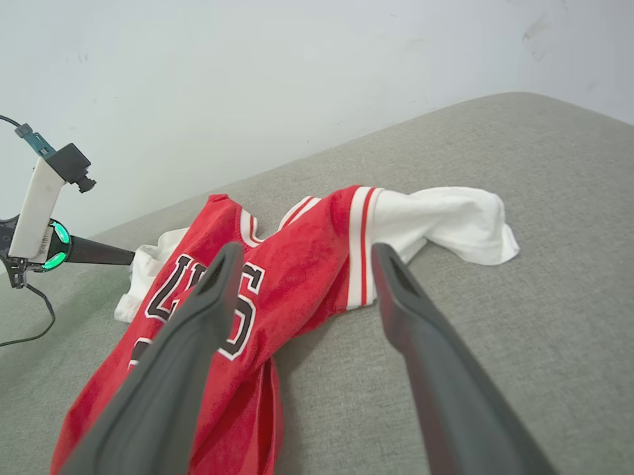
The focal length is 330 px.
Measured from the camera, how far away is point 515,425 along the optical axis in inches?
2.22

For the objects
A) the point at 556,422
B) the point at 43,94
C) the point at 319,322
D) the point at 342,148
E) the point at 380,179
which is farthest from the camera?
the point at 43,94

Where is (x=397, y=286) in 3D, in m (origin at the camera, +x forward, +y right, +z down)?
(0.086, 0.021, 0.013)

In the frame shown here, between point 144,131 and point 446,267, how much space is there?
607 millimetres

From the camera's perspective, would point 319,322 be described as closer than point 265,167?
Yes

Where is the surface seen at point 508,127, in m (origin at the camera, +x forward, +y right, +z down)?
(0.367, 0.214, -0.124)

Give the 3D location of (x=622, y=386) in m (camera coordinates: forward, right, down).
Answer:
(0.162, 0.154, 0.075)

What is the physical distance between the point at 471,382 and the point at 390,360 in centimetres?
14.9

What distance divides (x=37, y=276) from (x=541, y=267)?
625 mm

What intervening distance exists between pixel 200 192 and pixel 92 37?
323 millimetres

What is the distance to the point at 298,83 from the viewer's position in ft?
1.902

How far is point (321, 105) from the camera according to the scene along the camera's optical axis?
605 mm

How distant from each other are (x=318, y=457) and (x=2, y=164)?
0.831 m

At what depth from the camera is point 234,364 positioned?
0.187 metres

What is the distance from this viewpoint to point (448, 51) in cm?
56.9

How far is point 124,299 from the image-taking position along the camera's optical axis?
30.0 cm

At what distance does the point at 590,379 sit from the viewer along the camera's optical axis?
0.551 ft

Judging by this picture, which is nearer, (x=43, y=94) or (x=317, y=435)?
(x=317, y=435)

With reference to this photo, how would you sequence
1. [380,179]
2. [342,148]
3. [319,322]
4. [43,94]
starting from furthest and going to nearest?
1. [43,94]
2. [342,148]
3. [380,179]
4. [319,322]

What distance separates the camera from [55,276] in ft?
1.454

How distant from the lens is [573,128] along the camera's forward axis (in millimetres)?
332

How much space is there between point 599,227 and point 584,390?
122mm
